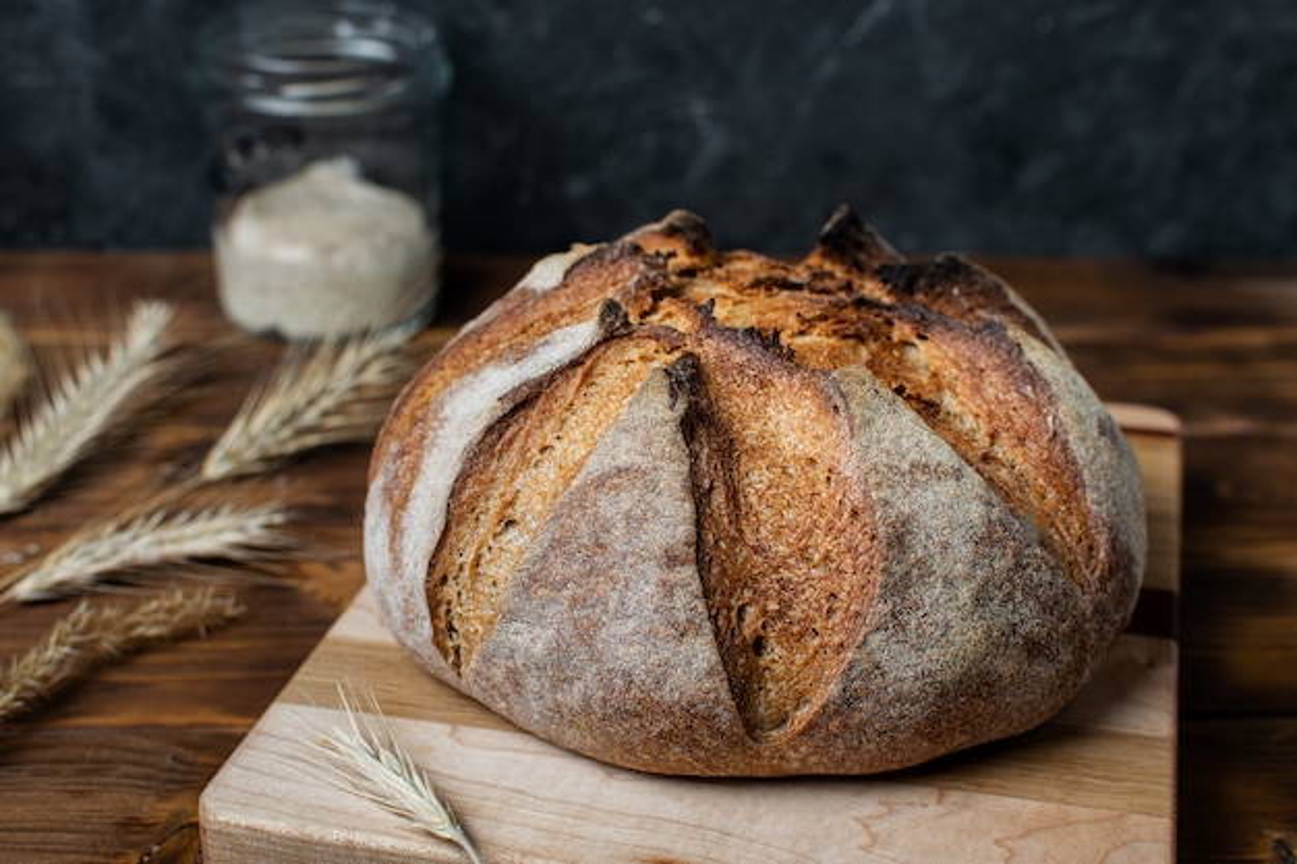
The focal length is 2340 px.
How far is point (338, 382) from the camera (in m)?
0.832
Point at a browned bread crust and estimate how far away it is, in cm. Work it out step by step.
Pixel: (757, 508)
Edges: (371, 496), (1142, 521)
Size in pixels = sqrt((1142 - 371)^2 + (521 - 496)^2) = 771 px
Physical size ≈ 20.7 cm
Depth = focal length * physical size / size in pixels = 2340 * 20.7 / 771 = 62.8 cm
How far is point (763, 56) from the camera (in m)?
1.008
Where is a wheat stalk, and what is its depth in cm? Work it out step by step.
Pixel: (311, 402)
Edges: (202, 471), (413, 332)
Size in pixels = sqrt((413 - 202)^2 + (471 - 332)^2) = 253 px
Physical size ≈ 9.0 cm
Depth = focal length * physical size / size in pixels = 2340 * 9.0 / 253 = 83.2 cm
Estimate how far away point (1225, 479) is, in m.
0.831
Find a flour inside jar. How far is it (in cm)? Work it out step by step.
Pixel: (326, 255)
Edges: (216, 260), (438, 251)
Size in pixels = sqrt((438 - 216)^2 + (260 - 251)^2) = 222 px
Physical size ≈ 8.7 cm
Depth = focal length * physical size / size in pixels = 2340 * 8.7 / 222 = 91.7 cm
